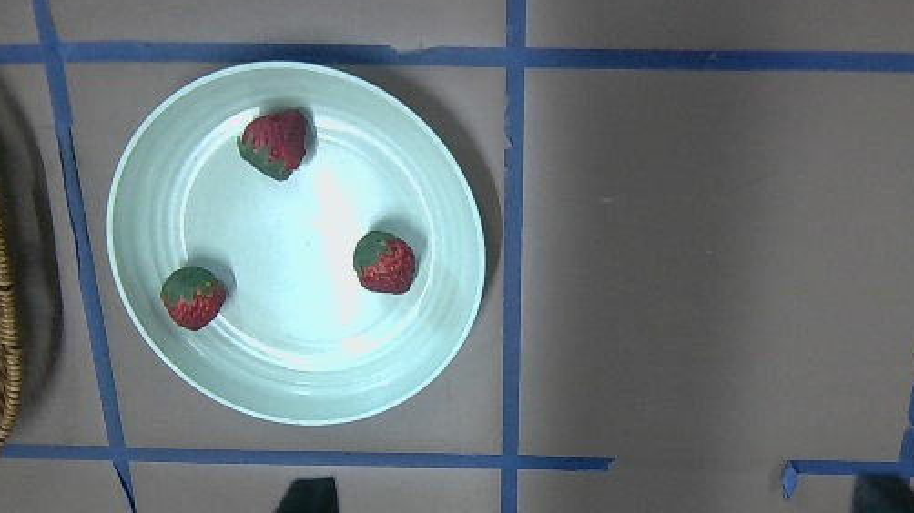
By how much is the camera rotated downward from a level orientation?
71 deg
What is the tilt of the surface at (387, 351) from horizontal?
20 deg
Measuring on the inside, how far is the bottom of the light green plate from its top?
20 millimetres
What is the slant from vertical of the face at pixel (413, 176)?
72 deg
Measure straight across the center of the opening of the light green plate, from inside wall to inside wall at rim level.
186 millimetres
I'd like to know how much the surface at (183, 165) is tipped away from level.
20 deg
